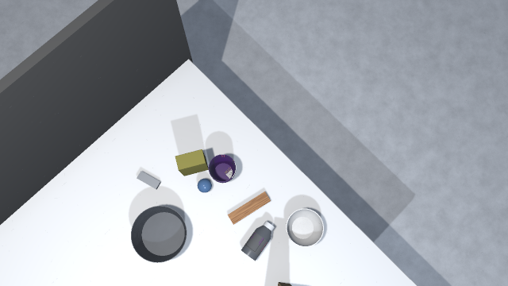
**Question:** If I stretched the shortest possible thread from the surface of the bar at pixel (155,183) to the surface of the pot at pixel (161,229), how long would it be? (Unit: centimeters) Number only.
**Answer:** 6

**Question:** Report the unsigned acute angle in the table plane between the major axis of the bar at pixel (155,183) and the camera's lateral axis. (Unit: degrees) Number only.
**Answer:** 29

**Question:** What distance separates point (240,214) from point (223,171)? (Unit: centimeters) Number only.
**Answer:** 13

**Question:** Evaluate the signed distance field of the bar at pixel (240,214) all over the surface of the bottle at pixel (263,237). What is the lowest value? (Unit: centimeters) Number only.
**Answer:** 4

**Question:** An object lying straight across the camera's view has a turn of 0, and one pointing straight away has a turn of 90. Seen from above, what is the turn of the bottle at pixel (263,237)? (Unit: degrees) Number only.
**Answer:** 54

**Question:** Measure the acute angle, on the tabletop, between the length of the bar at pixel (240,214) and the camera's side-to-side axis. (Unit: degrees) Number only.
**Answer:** 32

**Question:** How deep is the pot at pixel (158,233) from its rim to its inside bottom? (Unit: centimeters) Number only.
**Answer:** 7

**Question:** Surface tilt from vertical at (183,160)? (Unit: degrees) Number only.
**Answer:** 90

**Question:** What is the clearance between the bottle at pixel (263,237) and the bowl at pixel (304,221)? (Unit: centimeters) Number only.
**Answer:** 3

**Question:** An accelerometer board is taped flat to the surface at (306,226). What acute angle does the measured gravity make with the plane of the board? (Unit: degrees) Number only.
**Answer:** 90

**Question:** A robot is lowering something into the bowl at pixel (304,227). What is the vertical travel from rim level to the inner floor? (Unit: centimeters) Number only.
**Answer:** 4

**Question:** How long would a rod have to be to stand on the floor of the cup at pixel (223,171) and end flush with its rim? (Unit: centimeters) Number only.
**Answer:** 8

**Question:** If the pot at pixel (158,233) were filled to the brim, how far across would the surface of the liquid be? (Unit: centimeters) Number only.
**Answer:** 14

